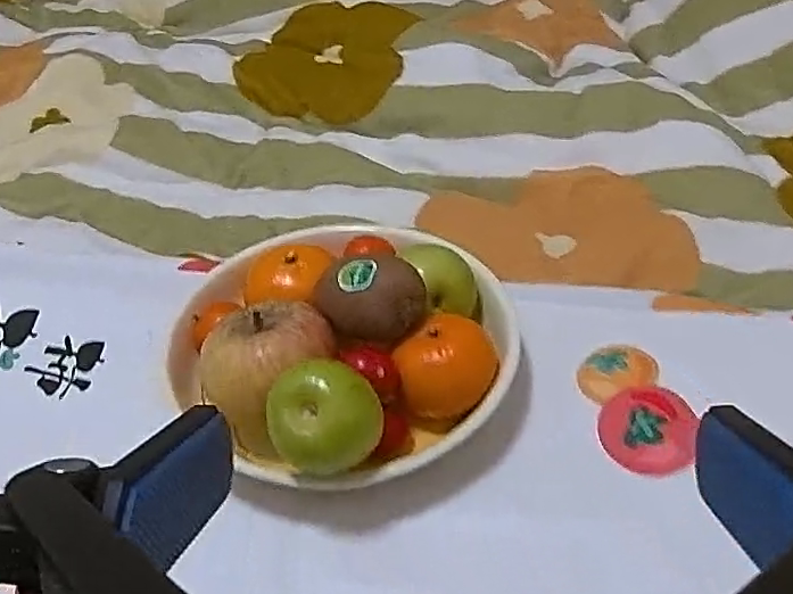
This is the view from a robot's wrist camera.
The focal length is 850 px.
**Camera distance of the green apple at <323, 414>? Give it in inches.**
14.4 inches.

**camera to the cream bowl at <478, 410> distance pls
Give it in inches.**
16.2 inches.

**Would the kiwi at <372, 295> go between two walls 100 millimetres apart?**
Yes.

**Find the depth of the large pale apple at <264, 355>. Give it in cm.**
40.1 centimetres.

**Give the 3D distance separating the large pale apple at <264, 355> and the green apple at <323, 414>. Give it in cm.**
5.3 centimetres.

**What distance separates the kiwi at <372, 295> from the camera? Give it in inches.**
16.8 inches.

